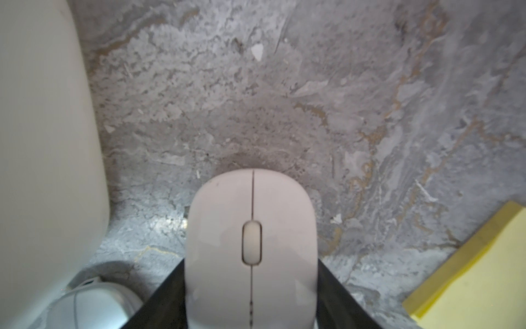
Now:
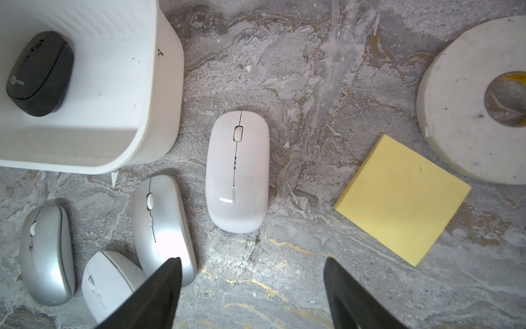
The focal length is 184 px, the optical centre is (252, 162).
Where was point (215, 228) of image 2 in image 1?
out of view
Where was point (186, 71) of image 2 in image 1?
[93, 53]
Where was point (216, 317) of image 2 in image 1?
out of view
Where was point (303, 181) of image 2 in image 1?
[360, 272]
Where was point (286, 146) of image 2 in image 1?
[336, 222]
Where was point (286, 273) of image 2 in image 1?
out of view
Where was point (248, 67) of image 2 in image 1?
[258, 50]
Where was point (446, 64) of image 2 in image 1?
out of view
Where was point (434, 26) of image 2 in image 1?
out of view
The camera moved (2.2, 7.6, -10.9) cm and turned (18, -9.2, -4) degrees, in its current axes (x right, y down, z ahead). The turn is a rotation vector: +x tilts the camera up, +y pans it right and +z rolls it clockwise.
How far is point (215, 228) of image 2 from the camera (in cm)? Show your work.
Same point in image 1: out of view, so can't triangulate
Depth by eye ≈ 19.6 cm
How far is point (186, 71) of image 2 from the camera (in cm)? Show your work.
Same point in image 1: (93, 53)
Lens distortion: small, but non-square pixels can throw off triangulation
Depth by eye ≈ 20.9 cm
